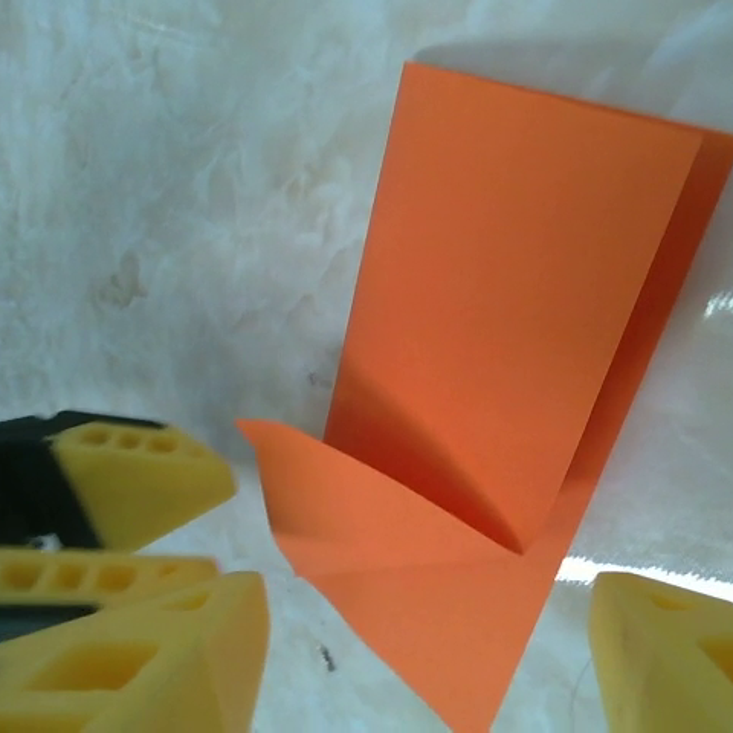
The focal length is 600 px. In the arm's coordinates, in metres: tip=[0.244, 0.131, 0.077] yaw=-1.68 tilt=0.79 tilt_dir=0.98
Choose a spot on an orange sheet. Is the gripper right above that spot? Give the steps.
Orange sheet: at (539, 220)
Spot straight below the gripper: (614, 496)
Error right in the image ≈ -0.015 m
Error up in the image ≈ 0.064 m
Image right, in the arm's axes = (cos(yaw), sin(yaw)) = (cos(-1.68), sin(-1.68)) = (-0.109, -0.994)
Image up, in the arm's axes = (-sin(yaw), cos(yaw)) = (0.994, -0.109)
Move = error right × image right + error up × image up = -0.015 × (-0.109, -0.994) + 0.064 × (0.994, -0.109) = (0.065, 0.008) m
Goal = tip + move = (0.244, 0.131) + (0.065, 0.008) = (0.309, 0.139) m
Length of the move = √(0.065² + 0.008²) = 0.065 m
Lined up (within 0.02 m)? 0.065 ≥ 0.02, so no
